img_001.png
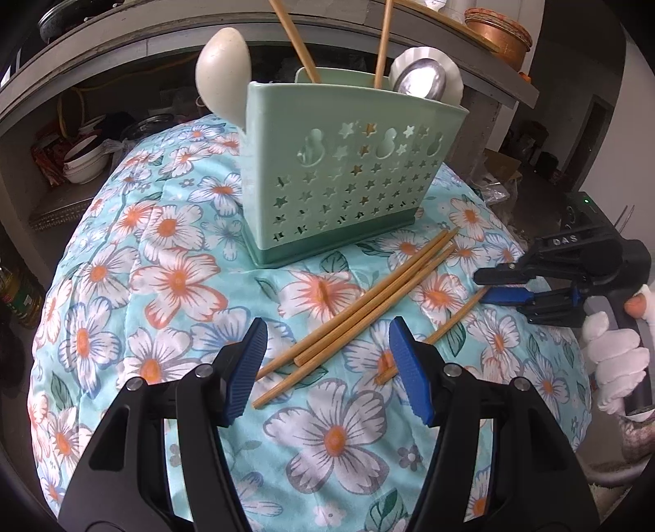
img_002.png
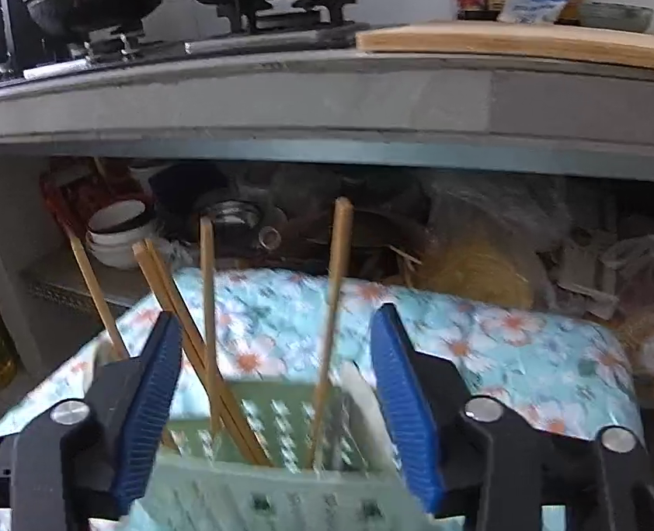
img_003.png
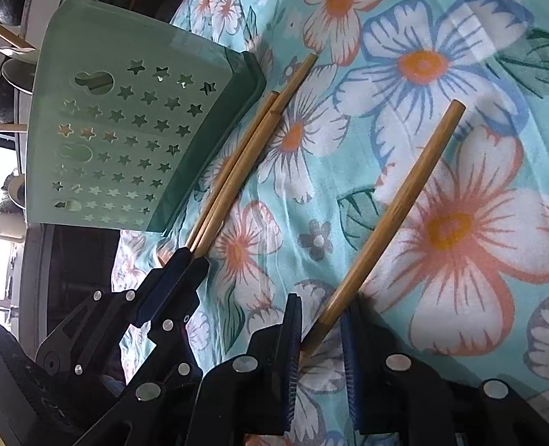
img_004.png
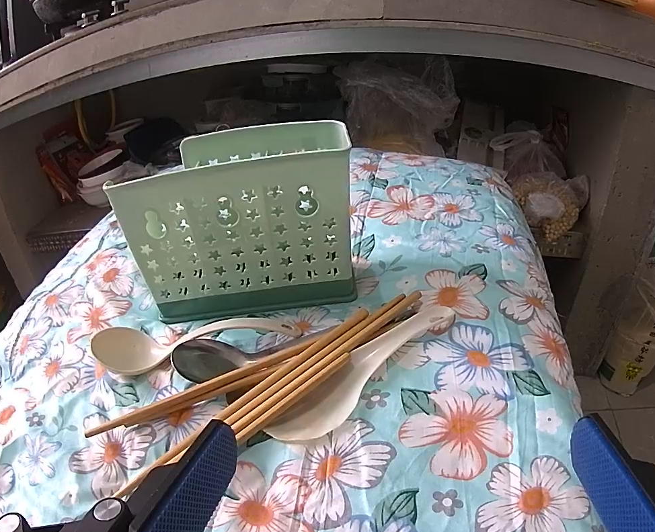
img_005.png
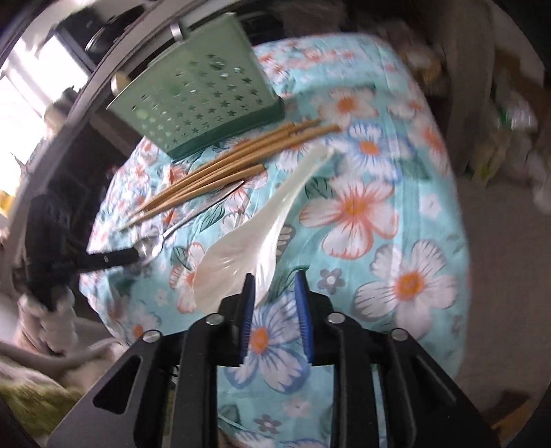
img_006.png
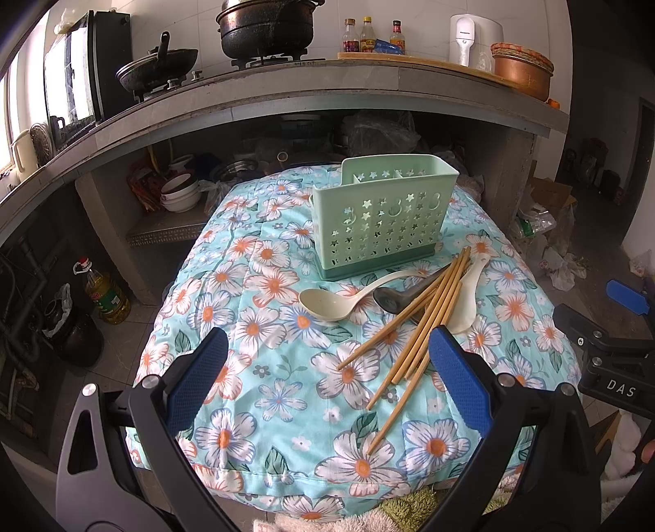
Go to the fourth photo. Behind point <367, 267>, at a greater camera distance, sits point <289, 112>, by 0.55 metres.
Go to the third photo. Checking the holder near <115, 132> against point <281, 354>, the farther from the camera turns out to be the holder near <115, 132>.
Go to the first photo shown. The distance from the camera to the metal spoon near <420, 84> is 0.15 metres.
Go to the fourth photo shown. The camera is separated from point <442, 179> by 0.50 metres.
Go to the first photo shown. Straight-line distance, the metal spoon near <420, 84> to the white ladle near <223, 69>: 0.15 metres.
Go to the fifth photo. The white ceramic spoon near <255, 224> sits 0.17 metres from the camera.
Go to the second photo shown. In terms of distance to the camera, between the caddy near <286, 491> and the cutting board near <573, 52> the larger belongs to the cutting board.
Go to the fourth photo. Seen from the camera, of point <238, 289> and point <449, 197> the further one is point <449, 197>.
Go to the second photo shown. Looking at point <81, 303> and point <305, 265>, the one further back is point <81, 303>.
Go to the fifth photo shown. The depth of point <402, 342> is 0.06 metres.
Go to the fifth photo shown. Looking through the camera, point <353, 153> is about 0.18 metres away.
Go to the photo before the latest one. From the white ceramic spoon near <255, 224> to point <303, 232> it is 0.04 metres.
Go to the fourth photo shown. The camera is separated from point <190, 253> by 0.33 metres.
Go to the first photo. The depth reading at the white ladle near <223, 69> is 0.09 metres.
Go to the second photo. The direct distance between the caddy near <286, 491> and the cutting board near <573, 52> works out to 0.39 metres.
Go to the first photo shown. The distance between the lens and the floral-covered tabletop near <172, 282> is 0.16 metres.
